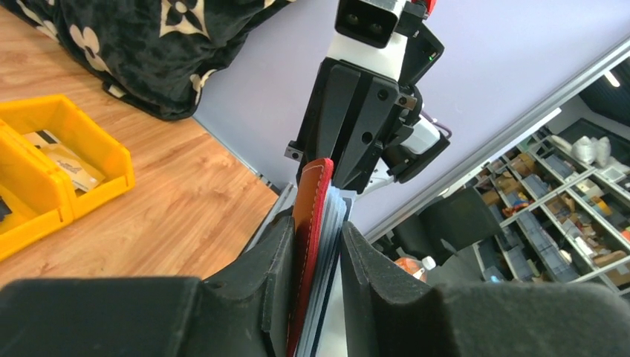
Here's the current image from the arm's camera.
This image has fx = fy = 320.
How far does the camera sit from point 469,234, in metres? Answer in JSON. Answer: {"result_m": 2.494}
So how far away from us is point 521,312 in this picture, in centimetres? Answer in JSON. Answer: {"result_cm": 3.2}
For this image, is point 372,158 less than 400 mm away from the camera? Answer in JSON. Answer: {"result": true}
